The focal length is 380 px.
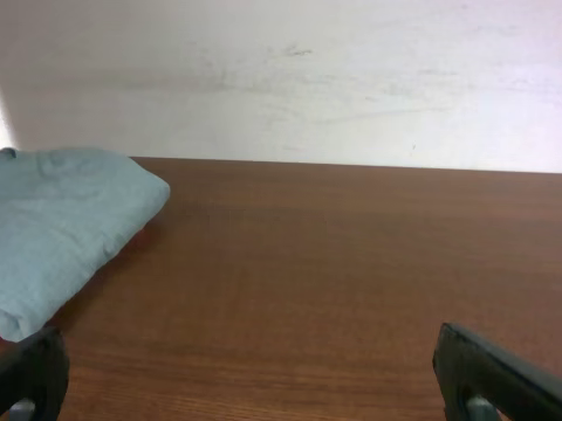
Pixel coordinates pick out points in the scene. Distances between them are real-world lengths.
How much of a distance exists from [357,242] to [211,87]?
1.100 feet

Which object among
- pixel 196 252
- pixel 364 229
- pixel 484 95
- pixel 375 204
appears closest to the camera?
pixel 196 252

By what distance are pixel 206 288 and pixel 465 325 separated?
0.225 m

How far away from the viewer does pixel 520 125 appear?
569mm

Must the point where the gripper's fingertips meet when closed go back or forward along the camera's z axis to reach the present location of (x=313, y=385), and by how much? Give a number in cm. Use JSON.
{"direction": "forward", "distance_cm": 17.6}

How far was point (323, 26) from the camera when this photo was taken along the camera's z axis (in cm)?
52.4

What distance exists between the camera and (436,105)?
1.856 ft

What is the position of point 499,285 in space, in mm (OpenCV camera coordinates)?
(203, 70, 366)

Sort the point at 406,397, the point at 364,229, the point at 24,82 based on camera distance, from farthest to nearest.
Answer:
the point at 24,82 → the point at 364,229 → the point at 406,397

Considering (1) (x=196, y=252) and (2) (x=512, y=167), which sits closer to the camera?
(1) (x=196, y=252)

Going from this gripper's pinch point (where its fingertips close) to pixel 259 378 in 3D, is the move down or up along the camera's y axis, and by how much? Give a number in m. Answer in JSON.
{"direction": "down", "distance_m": 0.088}

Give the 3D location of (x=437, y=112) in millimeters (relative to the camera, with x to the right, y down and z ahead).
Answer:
(227, -143, 570)

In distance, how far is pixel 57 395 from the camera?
86mm

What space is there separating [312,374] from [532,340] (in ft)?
0.588

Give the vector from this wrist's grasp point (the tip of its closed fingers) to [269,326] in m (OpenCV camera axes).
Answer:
(-0.002, 0.063, 0.220)

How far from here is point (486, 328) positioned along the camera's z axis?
0.322 meters

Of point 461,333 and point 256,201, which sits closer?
point 461,333

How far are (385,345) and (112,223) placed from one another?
0.877 ft

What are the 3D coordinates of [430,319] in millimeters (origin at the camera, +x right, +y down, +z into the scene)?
(125, 92, 327)

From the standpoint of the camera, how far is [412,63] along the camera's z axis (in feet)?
1.769

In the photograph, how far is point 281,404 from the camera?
0.258 metres

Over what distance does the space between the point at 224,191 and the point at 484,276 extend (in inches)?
12.58

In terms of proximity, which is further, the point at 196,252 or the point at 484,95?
the point at 484,95

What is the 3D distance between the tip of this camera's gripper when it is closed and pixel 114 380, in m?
0.225

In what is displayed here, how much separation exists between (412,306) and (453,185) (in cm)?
26.7

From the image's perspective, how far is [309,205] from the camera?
489mm

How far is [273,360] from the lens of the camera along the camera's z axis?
0.941 feet
